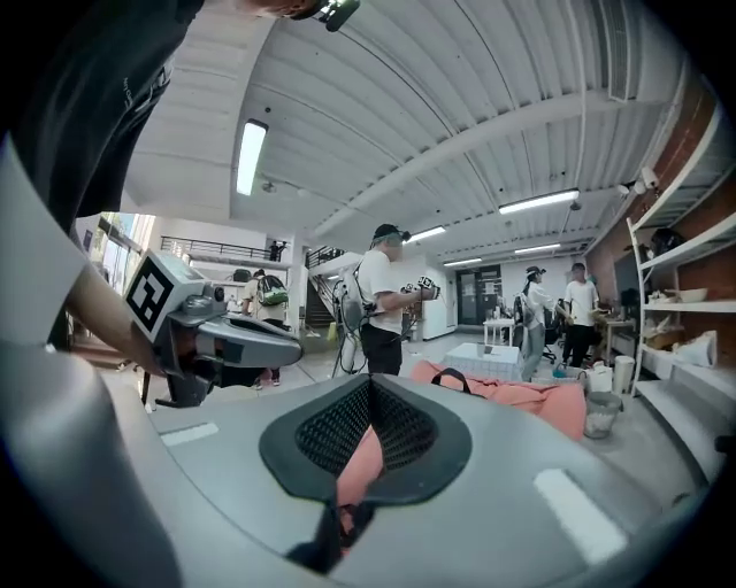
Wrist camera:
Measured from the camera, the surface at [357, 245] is 4.8 m away.
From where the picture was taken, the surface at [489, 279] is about 5.3 m away.
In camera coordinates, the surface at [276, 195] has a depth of 2.5 m.
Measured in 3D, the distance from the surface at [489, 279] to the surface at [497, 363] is 5.3 m.
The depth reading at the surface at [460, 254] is 5.3 m.
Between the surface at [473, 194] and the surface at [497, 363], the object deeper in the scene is the surface at [473, 194].
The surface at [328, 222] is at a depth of 3.5 m.
